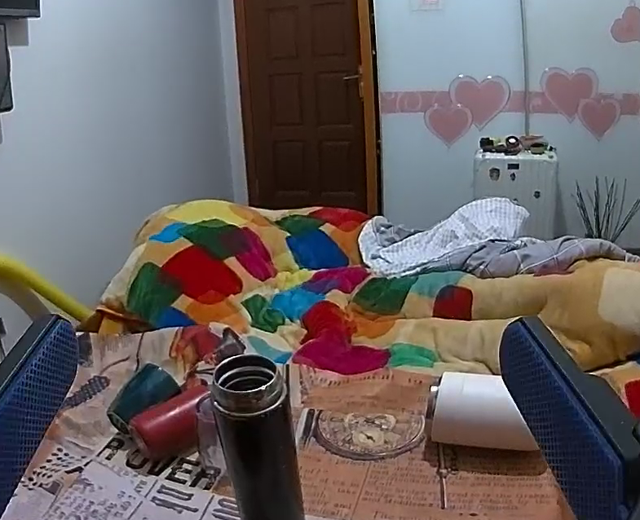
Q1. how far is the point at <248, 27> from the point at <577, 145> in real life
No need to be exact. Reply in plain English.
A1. The 3D distance between the point at <577, 145> and the point at <248, 27> comes to 7 ft.

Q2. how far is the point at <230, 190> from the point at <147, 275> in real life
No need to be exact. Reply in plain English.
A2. The 3D distance between the point at <147, 275> and the point at <230, 190> comes to 7 ft.

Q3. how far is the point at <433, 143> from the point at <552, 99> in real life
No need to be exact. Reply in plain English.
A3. The 3D distance between the point at <552, 99> and the point at <433, 143> comes to 2 ft.

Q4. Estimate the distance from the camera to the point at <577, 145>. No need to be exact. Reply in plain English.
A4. Relative to the camera, the point at <577, 145> sits at a depth of 7 ft.

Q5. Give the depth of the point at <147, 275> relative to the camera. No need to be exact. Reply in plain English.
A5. The point at <147, 275> lies at roughly 4 ft from the camera.

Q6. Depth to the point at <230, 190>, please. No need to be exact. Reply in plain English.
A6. From the viewpoint of this photo, the point at <230, 190> is 11 ft away.

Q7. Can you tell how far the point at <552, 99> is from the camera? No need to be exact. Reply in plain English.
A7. From where the picture was taken, the point at <552, 99> is about 7 ft away.

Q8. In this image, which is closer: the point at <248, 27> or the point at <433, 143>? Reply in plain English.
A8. From the camera's viewpoint, the closer of the point at <248, 27> and the point at <433, 143> is the point at <433, 143>.

